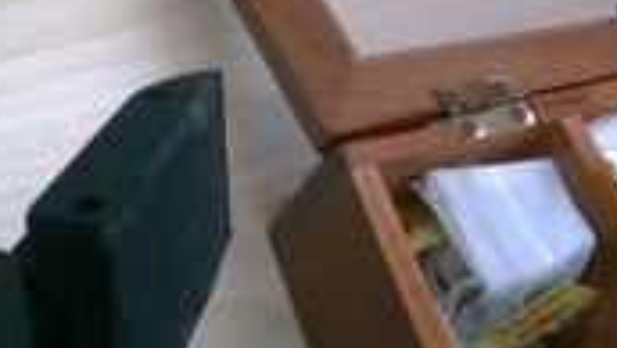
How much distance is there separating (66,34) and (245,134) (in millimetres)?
54

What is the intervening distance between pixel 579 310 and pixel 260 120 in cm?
9.9

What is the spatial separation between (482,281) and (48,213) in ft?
0.365

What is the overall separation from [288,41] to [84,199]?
11.2cm

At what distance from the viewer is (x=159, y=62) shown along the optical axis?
0.218 metres

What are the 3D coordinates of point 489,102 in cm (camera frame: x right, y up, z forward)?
(4.4, 1.7, 18.4)

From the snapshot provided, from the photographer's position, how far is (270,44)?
182 mm

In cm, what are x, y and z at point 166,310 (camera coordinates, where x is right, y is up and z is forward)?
(-1.4, -1.4, 8.5)

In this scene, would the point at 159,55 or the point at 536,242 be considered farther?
the point at 159,55

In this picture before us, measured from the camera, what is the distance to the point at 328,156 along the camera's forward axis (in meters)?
0.170

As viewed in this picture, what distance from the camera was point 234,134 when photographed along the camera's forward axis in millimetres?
216

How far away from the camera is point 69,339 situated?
75mm

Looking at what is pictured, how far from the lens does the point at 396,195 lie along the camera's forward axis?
18.2 centimetres

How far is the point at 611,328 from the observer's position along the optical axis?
18.8 centimetres

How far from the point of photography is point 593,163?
186 millimetres

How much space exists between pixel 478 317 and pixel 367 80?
2.30 inches

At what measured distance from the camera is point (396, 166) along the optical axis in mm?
169

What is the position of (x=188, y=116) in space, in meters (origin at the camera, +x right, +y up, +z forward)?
(-0.013, 0.007, 0.090)

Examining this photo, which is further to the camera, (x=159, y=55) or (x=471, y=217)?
(x=159, y=55)

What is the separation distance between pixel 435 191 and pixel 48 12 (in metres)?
0.115
